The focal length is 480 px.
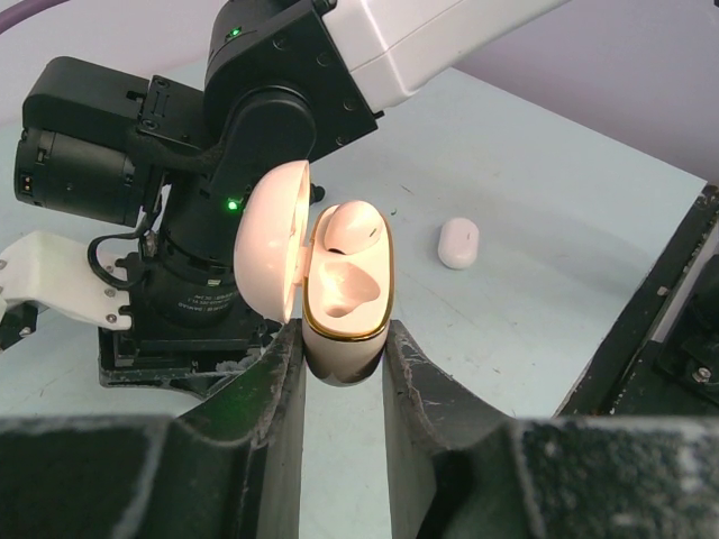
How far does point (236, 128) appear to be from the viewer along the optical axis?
190mm

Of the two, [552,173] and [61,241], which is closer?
[61,241]

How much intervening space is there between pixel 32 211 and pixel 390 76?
0.476 m

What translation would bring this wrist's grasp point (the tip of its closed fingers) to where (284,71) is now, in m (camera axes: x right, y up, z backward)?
(-0.026, 0.094, -0.036)

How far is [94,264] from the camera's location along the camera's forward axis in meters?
0.274

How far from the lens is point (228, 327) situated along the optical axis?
30.2 cm

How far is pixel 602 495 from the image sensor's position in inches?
1.25

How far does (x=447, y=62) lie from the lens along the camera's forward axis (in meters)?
0.196

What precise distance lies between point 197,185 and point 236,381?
15.9 cm

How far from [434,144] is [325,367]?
574mm

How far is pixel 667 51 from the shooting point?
643 millimetres

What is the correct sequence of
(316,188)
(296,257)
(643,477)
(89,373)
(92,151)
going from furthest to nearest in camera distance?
1. (316,188)
2. (89,373)
3. (92,151)
4. (296,257)
5. (643,477)

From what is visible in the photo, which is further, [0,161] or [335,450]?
[0,161]

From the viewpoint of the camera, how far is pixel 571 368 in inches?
16.87

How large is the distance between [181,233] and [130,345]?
76 mm

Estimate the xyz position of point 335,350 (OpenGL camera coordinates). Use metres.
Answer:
(-0.006, -0.019, -0.115)

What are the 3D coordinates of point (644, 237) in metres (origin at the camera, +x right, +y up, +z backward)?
(0.330, 0.037, -0.558)

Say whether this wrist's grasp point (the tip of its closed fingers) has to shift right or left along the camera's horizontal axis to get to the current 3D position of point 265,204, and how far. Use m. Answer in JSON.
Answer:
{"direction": "left", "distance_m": 0.019}

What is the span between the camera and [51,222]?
495mm

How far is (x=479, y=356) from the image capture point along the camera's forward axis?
1.409 feet

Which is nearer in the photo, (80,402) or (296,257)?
(296,257)

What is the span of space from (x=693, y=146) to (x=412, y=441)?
79.1 centimetres

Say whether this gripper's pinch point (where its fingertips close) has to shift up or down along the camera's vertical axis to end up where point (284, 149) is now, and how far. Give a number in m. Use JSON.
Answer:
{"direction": "up", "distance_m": 0.067}

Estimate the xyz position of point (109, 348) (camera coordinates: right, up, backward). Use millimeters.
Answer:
(-143, -45, -274)

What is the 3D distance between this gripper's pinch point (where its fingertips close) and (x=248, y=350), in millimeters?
180

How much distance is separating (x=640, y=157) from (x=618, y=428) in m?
0.754

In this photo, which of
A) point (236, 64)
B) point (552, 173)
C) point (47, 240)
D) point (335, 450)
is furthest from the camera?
point (552, 173)
